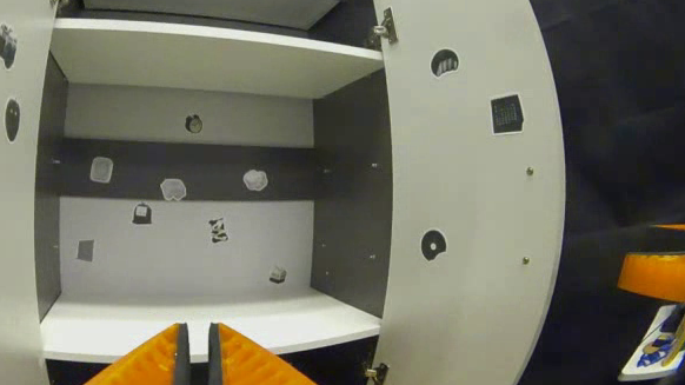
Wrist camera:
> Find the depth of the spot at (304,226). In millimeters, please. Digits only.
266
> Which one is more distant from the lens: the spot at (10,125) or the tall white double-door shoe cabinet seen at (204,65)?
tall white double-door shoe cabinet seen at (204,65)
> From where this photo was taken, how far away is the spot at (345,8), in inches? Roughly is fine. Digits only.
8
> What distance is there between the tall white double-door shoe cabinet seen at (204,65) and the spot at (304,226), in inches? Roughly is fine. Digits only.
6
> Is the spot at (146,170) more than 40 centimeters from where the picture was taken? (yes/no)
No
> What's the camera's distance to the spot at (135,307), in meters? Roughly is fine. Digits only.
0.19
